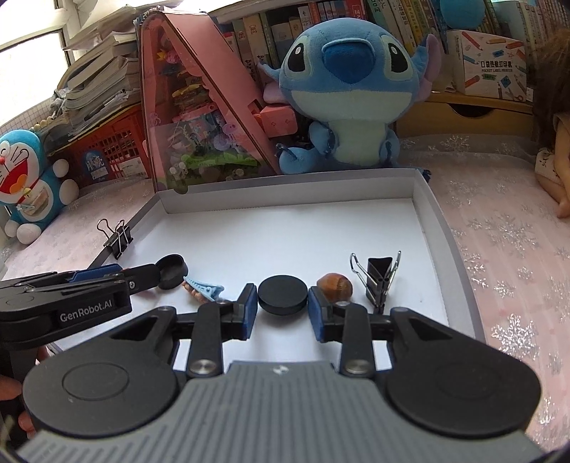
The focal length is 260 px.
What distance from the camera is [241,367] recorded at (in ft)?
0.184

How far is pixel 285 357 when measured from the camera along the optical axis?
0.147 metres

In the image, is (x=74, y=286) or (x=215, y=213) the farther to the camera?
(x=215, y=213)

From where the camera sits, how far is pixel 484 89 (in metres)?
0.251

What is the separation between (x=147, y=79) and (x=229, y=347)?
28.4cm

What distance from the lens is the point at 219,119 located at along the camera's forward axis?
0.912 ft

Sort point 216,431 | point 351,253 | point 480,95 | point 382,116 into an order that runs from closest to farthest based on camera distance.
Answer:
point 216,431
point 351,253
point 382,116
point 480,95

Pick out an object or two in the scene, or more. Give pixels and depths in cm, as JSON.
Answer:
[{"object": "blue hair clip", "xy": [205, 290], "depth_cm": 18.3}, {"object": "black disc", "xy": [283, 295], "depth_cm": 15.6}, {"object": "black cap", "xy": [172, 270], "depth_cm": 21.5}, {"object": "black binder clip", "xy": [377, 278], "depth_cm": 14.9}, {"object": "brown nut", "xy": [334, 284], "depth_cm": 16.5}]

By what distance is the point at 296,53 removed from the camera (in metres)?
0.223

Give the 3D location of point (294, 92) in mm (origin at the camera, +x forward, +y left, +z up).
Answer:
(244, -13, 135)

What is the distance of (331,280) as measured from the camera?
16.7 centimetres

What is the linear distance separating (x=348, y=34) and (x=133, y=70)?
33.8cm

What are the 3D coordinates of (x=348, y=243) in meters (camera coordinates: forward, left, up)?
(0.214, -0.055, -0.014)

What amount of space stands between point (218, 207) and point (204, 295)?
5.41 inches

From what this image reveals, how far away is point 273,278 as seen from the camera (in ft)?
0.534

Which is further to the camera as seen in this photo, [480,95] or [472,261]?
[480,95]

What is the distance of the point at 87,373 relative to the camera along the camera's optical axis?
44 millimetres

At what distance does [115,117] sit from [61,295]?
385mm
